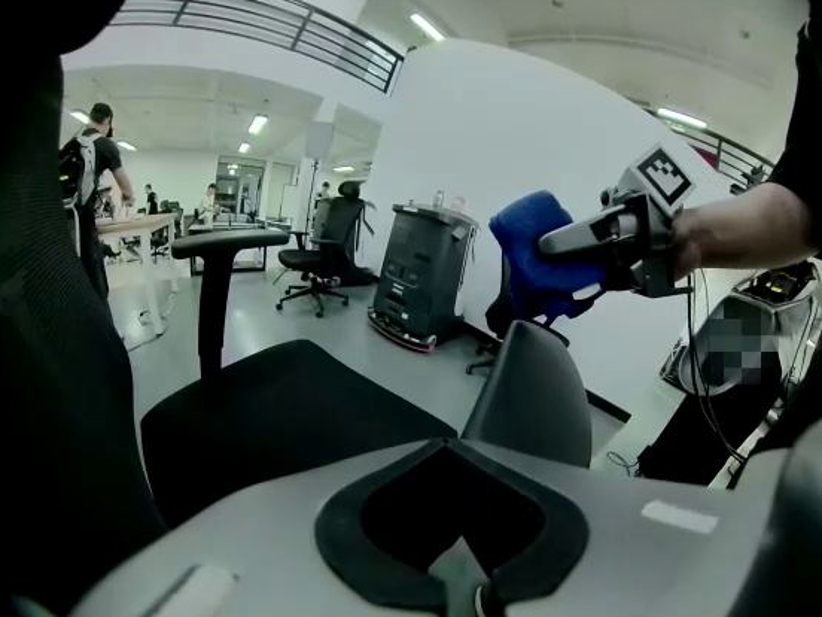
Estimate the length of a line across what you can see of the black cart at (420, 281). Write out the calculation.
Physical size ≈ 99.9 cm
Endpoints: (406, 345), (437, 207)
Size in the image = √((437 - 406)² + (345 - 207)²) = 141 px
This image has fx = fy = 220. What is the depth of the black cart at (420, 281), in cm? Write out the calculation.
Distance from the camera = focal length · physical size / size in the image = 220 · 99.9 / 141 = 155.9 cm
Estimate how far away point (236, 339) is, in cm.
122.1
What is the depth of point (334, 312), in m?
1.951
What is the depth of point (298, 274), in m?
2.611
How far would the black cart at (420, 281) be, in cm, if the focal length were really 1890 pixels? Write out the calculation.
Distance from the camera = focal length · physical size / size in the image = 1890 · 99.9 / 141 = 1339.1 cm
